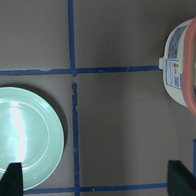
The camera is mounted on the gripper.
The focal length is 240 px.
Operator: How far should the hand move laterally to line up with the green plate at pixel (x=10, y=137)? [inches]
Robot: Probably 6 inches to the left.
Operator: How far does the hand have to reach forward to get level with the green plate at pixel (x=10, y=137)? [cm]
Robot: Looks like 30 centimeters.
